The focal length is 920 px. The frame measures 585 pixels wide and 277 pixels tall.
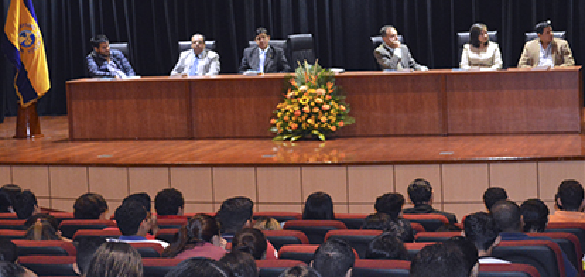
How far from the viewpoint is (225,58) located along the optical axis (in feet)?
41.3

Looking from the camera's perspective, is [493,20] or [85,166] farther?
[493,20]

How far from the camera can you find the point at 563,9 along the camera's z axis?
11.4 m

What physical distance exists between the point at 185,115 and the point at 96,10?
14.0 feet

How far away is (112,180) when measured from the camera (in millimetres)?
7653

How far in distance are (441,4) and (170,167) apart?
557 centimetres

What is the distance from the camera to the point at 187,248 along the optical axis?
3.80 m

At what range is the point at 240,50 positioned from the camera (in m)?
12.5

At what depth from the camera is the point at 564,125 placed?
8517 mm

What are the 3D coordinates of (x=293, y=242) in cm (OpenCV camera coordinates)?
(0, 47, 422)

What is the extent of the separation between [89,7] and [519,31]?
588 centimetres

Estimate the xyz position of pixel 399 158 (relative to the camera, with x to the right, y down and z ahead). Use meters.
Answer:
(0.83, 0.16, 7.17)

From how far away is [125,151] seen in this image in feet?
27.6

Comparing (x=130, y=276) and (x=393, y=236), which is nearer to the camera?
(x=130, y=276)

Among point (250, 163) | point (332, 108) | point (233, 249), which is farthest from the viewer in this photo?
point (332, 108)

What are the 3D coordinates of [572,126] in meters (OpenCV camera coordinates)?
(2.59, -0.11, 8.48)

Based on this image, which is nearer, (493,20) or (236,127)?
(236,127)

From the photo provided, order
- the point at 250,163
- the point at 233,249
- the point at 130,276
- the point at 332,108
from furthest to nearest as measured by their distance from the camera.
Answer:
the point at 332,108
the point at 250,163
the point at 233,249
the point at 130,276

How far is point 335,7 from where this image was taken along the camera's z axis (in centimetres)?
1212

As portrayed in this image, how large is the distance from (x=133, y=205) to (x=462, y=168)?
3.45 metres

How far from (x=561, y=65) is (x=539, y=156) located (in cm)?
233

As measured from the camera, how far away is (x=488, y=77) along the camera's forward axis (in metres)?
8.63

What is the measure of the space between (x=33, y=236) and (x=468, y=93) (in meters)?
5.33
